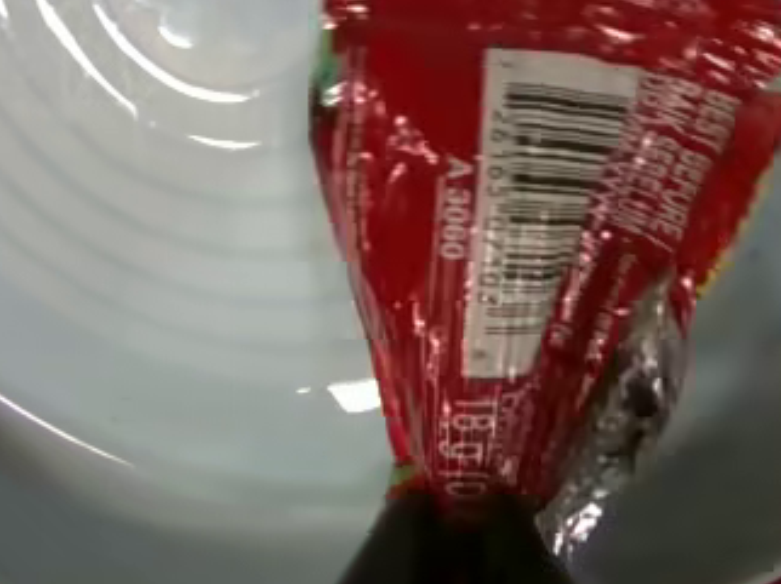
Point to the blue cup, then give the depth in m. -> The camera can't see the blue cup from here.
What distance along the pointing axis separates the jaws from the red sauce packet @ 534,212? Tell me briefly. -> 0.005 m from the fingertips.
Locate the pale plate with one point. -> 6,282
